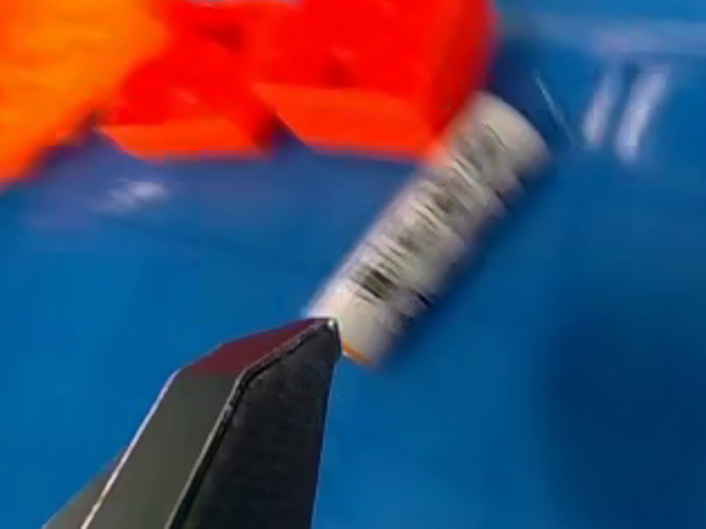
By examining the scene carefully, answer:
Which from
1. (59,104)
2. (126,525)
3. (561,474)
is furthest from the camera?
(59,104)

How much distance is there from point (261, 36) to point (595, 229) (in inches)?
3.03

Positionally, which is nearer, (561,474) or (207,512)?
(207,512)

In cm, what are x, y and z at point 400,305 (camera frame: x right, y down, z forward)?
(0.8, 0.7, 15.4)

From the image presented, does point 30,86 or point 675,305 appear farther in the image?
point 30,86

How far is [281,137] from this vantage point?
19.4 cm

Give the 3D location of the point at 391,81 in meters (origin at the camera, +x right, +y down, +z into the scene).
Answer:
(0.007, -0.033, 0.161)

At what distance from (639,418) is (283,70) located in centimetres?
9.2

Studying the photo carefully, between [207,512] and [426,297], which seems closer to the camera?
[207,512]

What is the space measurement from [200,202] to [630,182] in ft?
0.31

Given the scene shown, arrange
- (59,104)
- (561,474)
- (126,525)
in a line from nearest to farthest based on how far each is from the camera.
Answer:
(126,525), (561,474), (59,104)

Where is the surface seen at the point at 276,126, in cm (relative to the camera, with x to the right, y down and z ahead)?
(-1.6, -2.9, 19.3)

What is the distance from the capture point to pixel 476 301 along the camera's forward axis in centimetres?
15.5

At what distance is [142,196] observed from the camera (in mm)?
207

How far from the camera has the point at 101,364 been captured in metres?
0.19

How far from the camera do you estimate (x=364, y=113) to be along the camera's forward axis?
0.17 metres

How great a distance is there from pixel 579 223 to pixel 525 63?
0.04 metres

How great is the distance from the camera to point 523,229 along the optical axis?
157mm

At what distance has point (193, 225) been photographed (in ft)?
0.64

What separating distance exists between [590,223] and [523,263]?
0.01 metres

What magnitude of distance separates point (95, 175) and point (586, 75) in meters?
0.12

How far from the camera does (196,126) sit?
193mm

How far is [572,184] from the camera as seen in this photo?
0.513 feet
